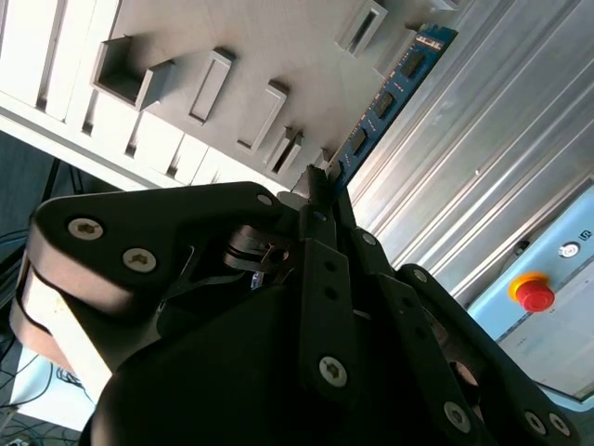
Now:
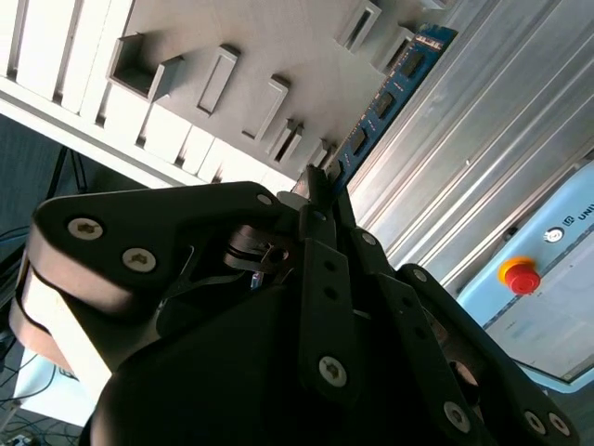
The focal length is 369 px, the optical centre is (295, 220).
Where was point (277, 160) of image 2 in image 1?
[275, 171]
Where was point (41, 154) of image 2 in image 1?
[36, 158]
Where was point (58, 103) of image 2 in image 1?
[42, 110]
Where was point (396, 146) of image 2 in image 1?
[402, 155]
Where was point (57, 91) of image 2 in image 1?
[40, 97]
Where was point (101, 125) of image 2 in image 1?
[88, 133]
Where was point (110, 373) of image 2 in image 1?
on the gripper
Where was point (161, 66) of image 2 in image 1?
[149, 71]
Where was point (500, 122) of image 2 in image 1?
[513, 130]
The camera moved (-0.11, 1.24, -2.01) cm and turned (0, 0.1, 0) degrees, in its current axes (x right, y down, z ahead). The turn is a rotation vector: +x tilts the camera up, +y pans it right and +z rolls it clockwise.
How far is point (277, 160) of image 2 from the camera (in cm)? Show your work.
Match in image 1: (275, 171)
Lens distortion: small
With the camera's turn undone = (275, 171) rotated by (0, -0.1, 0) degrees = (274, 171)
Parallax in y = 171 - 160 = 11 px
Pixels from centre = 171 - 220 = -49 px
Depth = (focal length · move down - pixels from centre · move ahead) / parallax = (369 · 1.24 - (-49) · (-2.01)) / 11 = (457.56 - 98.49) / 11 = 359.07 / 11 = 32.6 cm
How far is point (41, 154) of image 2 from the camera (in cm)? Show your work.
Match in image 1: (36, 158)
Lens distortion: small
With the camera's turn undone = (36, 158) rotated by (0, -0.1, 0) degrees = (35, 158)
Parallax in x = 35 - 41 = -6 px, too small to triangulate
Depth by eye ≈ 121.6 cm
